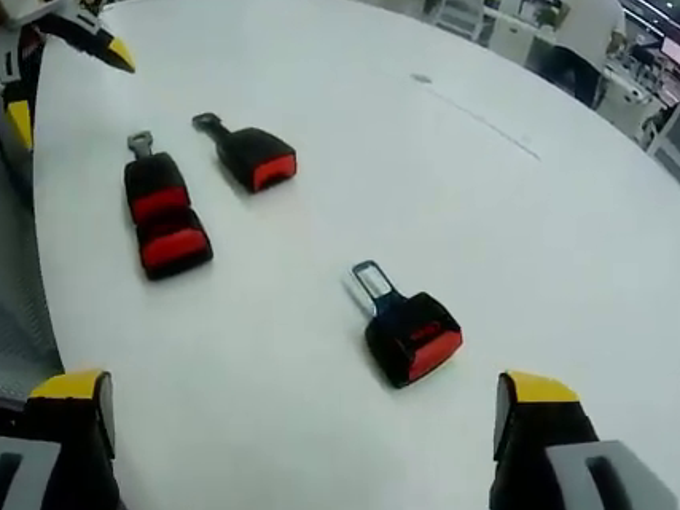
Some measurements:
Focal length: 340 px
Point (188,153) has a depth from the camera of 33.0 cm.
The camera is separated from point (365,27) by 74.3 cm.
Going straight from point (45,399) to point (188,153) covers 31.7 cm.
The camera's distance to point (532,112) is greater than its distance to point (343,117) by 19.6 cm.
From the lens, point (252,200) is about 30.1 cm away.
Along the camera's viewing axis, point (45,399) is 6.6 cm out.
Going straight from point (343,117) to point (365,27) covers 51.6 cm.
